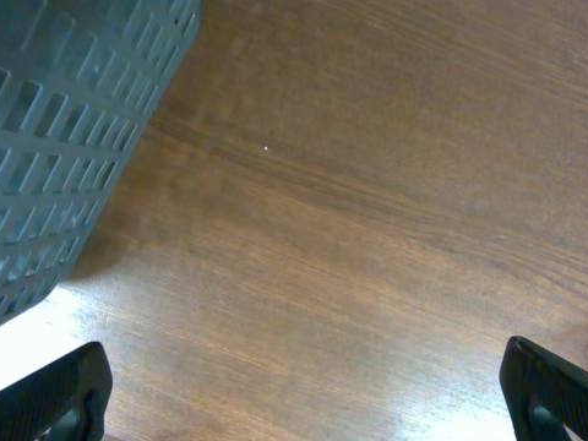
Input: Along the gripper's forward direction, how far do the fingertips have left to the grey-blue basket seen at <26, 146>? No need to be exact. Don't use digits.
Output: fourteen centimetres
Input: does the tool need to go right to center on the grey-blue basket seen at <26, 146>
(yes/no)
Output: no
